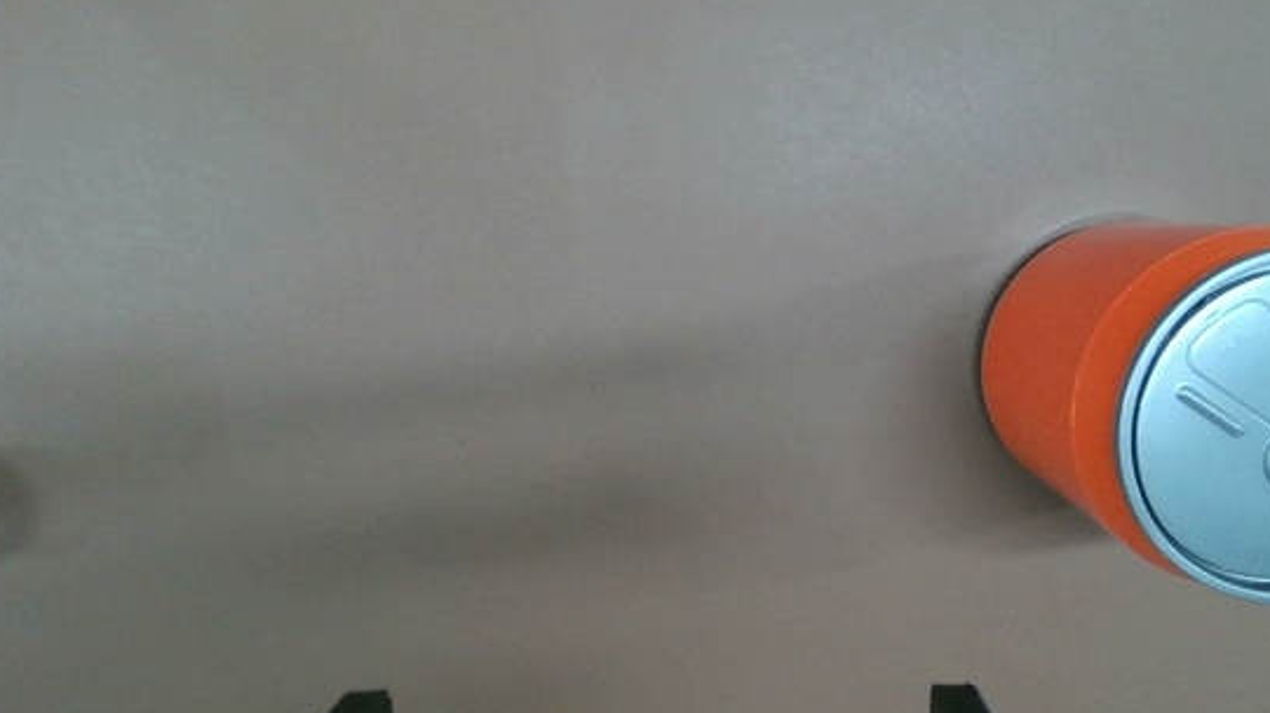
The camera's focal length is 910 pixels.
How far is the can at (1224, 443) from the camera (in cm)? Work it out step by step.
Real size ≈ 16.9 cm
Edge pixels: (1221, 590), (1229, 229)
Size in the image = sqrt((1229 - 1221)^2 + (590 - 229)^2) = 361 px
Depth = focal length * real size / size in the image = 910 * 16.9 / 361 = 42.6 cm
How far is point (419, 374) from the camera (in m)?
0.612
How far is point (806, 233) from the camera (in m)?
0.592
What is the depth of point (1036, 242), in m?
0.592
